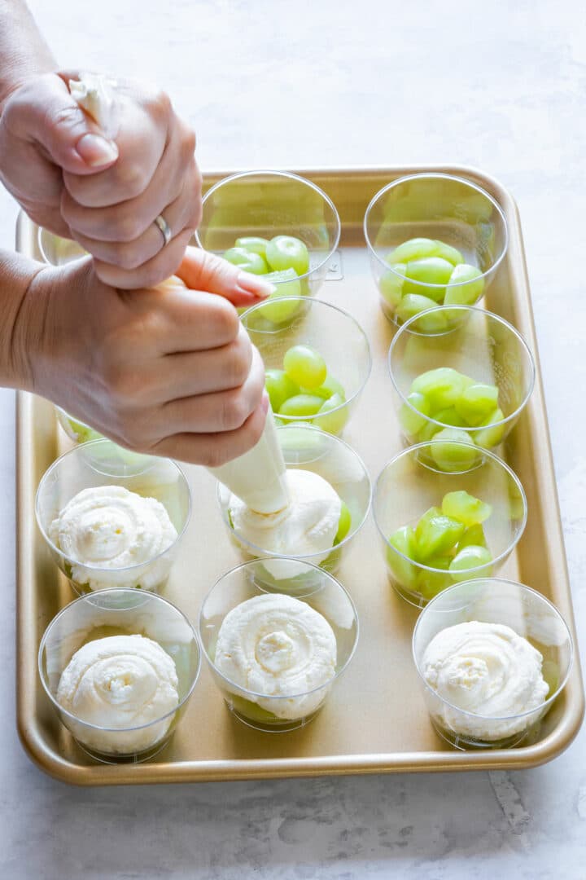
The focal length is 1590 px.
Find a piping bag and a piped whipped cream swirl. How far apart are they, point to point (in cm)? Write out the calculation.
Piping bag: at (262, 457), depth ≈ 79.1 cm
Piped whipped cream swirl: at (277, 653), depth ≈ 81.9 cm
Offset across the image ≈ 10.2 cm
Depth offset = 81.9 - 79.1 = 2.8 cm
Distance = sqrt(offset across the image^2 + depth offset^2) = sqrt(10.2^2 + 2.8^2) = 10.6 cm
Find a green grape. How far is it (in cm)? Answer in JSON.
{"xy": [398, 561], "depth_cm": 85.8}
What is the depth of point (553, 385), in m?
0.989
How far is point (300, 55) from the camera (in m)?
1.151
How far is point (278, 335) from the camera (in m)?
0.968
